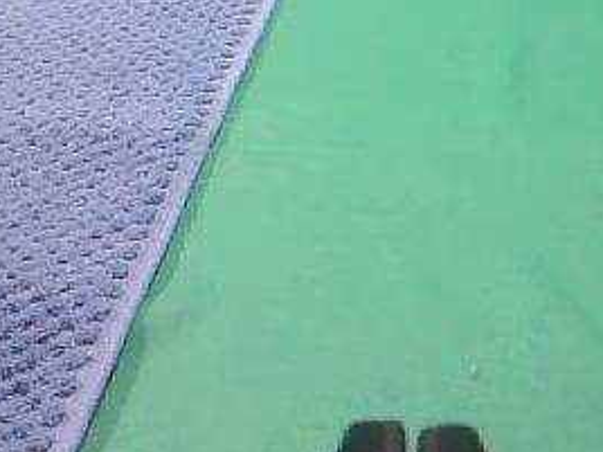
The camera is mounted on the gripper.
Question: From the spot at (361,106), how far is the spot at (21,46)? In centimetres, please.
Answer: About 15.0 centimetres.

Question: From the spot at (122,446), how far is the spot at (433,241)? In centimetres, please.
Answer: About 11.5 centimetres.

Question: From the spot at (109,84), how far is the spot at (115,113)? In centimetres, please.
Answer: About 2.2 centimetres.

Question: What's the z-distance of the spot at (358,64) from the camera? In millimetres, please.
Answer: It's roughly 439 millimetres from the lens.

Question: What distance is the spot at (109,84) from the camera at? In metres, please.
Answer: Looks like 0.440 metres.

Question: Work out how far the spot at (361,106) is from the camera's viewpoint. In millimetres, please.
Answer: Estimated at 415 millimetres.

